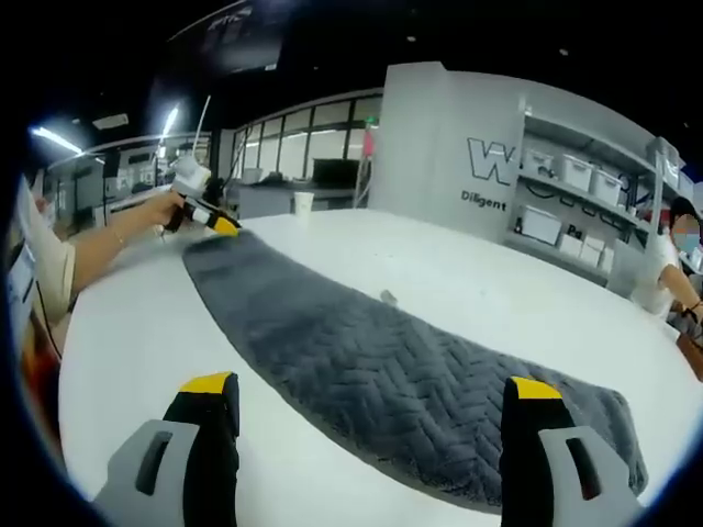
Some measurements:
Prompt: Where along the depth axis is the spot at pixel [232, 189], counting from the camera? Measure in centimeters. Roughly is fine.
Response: ~298 centimeters

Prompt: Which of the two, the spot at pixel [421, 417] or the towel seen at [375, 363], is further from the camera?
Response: the towel seen at [375, 363]

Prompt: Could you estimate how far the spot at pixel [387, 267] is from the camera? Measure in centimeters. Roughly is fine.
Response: ~44 centimeters

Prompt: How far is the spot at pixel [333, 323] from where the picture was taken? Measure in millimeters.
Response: ~240 millimeters

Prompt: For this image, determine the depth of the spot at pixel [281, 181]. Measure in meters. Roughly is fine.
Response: ~2.56 meters

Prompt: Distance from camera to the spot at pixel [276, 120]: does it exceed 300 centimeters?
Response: yes

